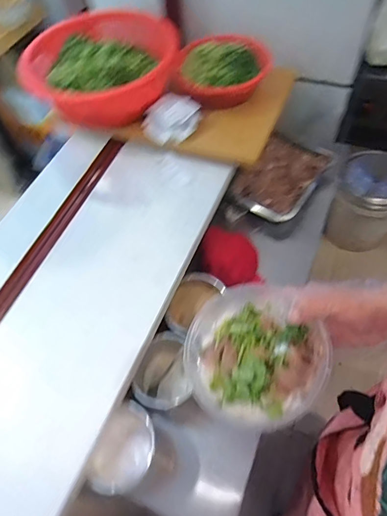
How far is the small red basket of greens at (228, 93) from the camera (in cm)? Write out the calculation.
Edge pixels: (175, 69), (271, 69)
Physical size ~ 20.3 cm
Size in the image = 271 - 175 = 96 px
Focal length ~ 380 px
Distance from the camera = focal length * physical size / size in the image = 380 * 20.3 / 96 = 80.4 cm
